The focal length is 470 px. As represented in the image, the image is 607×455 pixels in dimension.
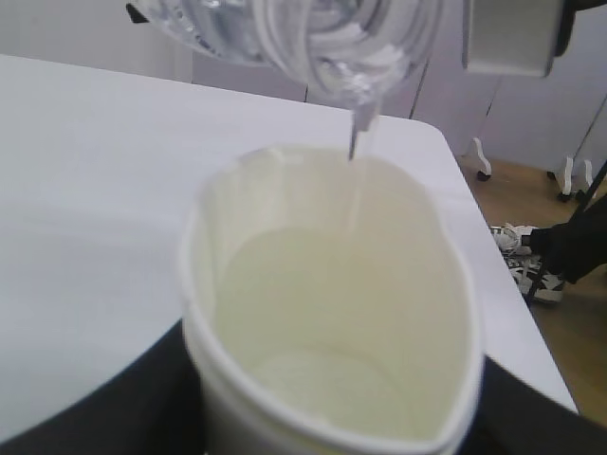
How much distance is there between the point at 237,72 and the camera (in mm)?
1625

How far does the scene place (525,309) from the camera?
11.30 inches

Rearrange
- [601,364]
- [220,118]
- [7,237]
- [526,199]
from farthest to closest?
1. [526,199]
2. [601,364]
3. [220,118]
4. [7,237]

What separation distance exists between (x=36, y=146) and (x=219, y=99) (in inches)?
7.58

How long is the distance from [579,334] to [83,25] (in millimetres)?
1435

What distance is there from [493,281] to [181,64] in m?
1.434

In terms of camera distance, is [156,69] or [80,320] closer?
[80,320]

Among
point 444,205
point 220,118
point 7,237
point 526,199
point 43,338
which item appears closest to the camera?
point 43,338

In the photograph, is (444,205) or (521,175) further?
(521,175)

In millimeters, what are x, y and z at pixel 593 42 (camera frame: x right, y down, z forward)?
(1106, -650, 1797)

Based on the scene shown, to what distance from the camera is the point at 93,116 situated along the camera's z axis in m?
0.416

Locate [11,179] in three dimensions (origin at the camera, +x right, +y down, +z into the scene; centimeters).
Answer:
(-19.7, -2.2, 31.8)

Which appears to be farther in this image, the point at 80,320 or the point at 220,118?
the point at 220,118

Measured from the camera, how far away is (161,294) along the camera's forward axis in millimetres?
252

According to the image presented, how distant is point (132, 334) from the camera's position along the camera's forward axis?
0.227 metres

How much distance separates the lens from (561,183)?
209.9 centimetres

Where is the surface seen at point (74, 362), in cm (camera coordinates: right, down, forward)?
(-10.2, 6.7, 20.9)

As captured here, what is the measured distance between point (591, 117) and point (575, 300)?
95.0 cm

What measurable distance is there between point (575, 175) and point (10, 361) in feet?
7.832

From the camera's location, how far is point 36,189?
0.314 m

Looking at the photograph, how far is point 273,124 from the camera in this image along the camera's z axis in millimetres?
463

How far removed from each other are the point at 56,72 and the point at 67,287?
1.087 ft

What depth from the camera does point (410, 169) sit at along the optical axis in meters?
0.424
